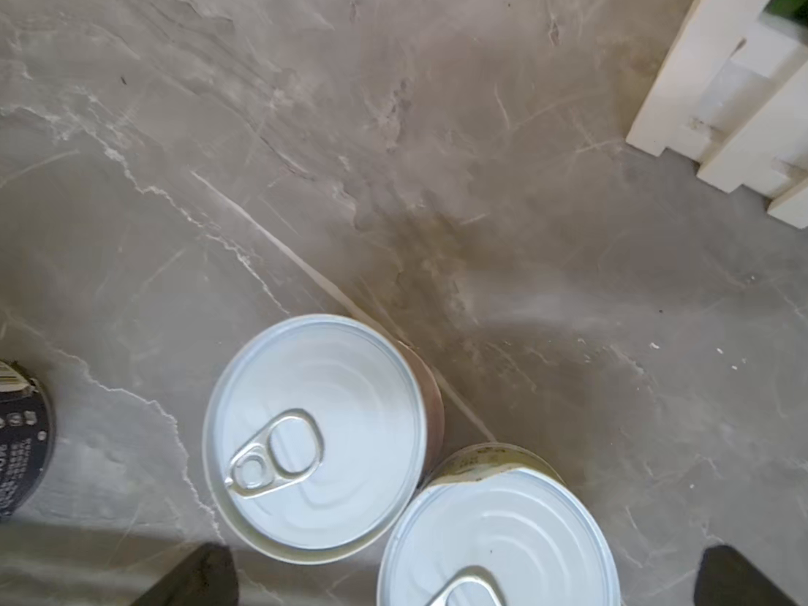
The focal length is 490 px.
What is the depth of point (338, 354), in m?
0.172
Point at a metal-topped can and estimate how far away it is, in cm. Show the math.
Pixel: (499, 574)
Edge pixels: (377, 585), (618, 585)
Apparent size = 618 - 377 = 241 px
True size ≈ 7.6 cm
Depth = focal length × true size / apparent size = 490 × 7.6 / 241 = 15.5 cm
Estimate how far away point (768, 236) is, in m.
0.236
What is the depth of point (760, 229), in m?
0.237
